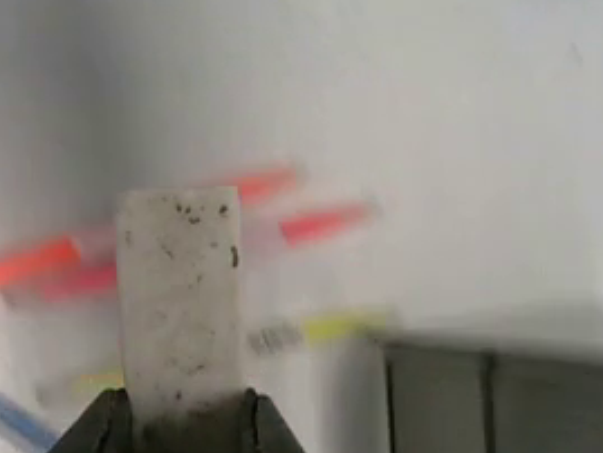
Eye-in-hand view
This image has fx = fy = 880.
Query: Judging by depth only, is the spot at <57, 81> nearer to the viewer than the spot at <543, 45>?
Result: Yes.
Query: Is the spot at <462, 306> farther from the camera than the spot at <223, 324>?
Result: Yes.
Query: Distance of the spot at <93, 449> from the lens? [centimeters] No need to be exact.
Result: Somewhere near 11 cm.
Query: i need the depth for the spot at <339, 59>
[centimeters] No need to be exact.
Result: Roughly 35 cm.
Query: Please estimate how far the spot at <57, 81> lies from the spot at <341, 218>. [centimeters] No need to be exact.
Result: It comes to 12 cm.
